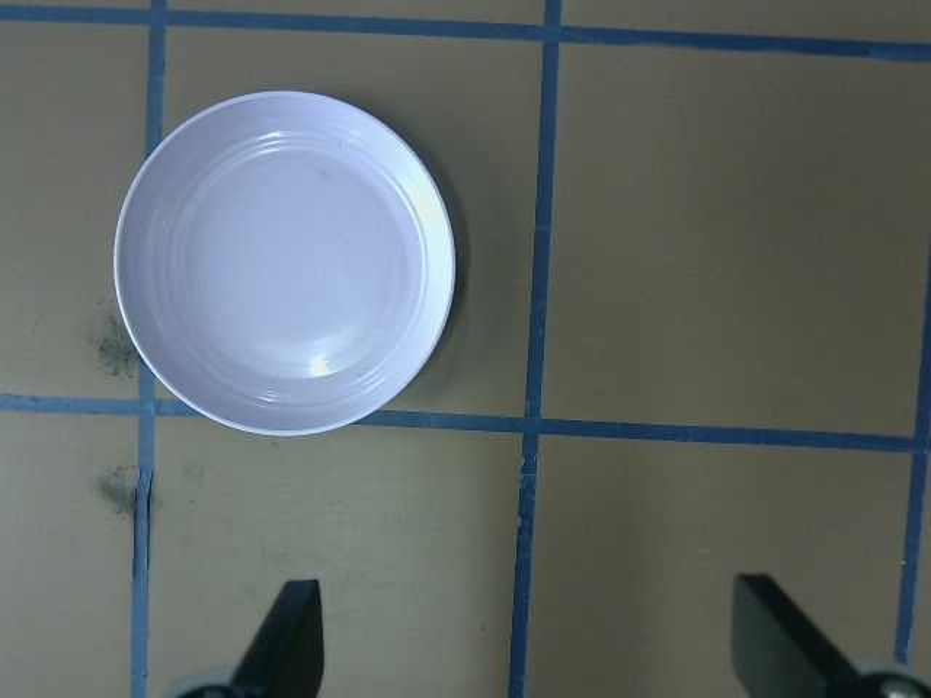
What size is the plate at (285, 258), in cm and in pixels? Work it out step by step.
Actual size ≈ 19.6 cm
Edges: (284, 92), (284, 434)
Apparent size = 434 - 92 = 342 px
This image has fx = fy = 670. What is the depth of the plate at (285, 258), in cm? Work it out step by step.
Distance from the camera = focal length * actual size / apparent size = 670 * 19.6 / 342 = 38.4 cm
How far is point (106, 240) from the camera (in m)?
0.41
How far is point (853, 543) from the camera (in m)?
0.41
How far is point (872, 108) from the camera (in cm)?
40.1
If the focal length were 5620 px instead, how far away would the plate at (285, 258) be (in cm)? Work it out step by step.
Distance from the camera = focal length * actual size / apparent size = 5620 * 19.6 / 342 = 322.1 cm
